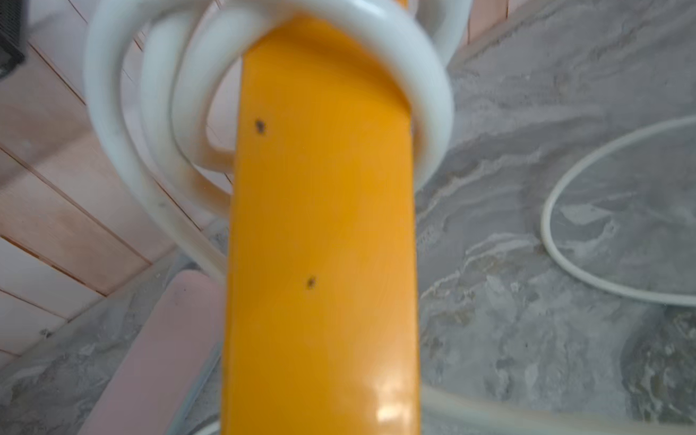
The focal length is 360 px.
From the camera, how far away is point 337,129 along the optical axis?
6.0cm

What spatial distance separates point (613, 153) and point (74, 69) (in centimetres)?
45.9

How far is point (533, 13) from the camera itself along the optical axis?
474 millimetres

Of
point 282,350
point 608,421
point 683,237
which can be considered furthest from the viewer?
point 683,237

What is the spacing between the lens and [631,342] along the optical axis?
0.269 m

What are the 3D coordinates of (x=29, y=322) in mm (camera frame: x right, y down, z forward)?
(-322, 99, 332)

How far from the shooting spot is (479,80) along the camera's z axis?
0.433 metres

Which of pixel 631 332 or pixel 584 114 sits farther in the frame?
pixel 584 114

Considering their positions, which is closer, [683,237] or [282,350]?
[282,350]

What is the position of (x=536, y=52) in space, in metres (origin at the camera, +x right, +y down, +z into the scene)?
(0.216, -0.177, 0.437)

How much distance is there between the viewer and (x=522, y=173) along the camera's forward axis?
357mm

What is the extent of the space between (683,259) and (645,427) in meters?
0.126

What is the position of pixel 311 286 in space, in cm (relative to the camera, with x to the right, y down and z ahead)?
(-0.6, 1.0, 5.5)

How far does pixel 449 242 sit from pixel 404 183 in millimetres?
289

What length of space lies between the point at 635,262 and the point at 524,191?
95 mm

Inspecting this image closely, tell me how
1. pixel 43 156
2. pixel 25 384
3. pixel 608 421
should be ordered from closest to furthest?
1. pixel 608 421
2. pixel 43 156
3. pixel 25 384

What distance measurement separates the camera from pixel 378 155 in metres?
0.060

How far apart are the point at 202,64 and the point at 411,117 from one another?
0.038 meters

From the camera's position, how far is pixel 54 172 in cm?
27.9

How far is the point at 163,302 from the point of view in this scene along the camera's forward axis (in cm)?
31.1

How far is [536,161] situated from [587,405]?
0.202 metres

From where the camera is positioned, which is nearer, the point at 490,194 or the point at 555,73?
the point at 490,194

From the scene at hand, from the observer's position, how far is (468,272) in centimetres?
31.7
